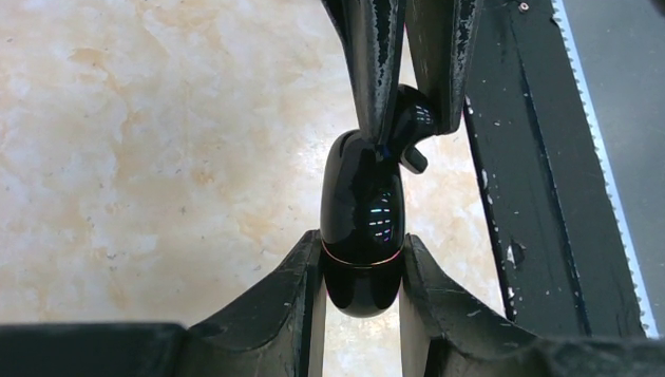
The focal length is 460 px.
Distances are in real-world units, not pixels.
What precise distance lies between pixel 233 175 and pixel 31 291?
135 mm

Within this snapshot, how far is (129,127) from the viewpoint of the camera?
31.3 cm

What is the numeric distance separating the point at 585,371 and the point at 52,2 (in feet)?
1.274

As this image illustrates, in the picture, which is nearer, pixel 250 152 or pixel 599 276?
pixel 250 152

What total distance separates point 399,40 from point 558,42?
0.385 metres

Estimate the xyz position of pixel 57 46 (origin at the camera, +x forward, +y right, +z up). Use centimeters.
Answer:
(31.7, -18.5, 9.5)

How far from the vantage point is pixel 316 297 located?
0.107 metres

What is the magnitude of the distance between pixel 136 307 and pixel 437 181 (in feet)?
0.740

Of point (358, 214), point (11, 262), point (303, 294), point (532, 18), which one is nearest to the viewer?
point (303, 294)

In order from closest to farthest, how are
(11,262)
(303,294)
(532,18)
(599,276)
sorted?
(303,294) < (11,262) < (599,276) < (532,18)

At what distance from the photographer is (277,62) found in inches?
13.74

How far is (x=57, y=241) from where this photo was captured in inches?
11.24

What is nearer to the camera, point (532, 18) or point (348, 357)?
point (348, 357)

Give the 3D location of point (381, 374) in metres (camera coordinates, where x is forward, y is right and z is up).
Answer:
(0.304, 0.033, -0.124)

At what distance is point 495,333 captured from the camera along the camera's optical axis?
0.071m

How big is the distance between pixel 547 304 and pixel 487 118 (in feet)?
0.513

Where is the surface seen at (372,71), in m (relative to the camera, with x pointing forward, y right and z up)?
(0.103, 0.009, 0.026)

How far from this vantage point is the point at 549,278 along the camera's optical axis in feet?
1.142

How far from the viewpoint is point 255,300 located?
90mm

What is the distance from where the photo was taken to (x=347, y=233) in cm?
11.6

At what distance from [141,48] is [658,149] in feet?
1.474

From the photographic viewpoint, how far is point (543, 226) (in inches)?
14.13

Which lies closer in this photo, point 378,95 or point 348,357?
point 378,95
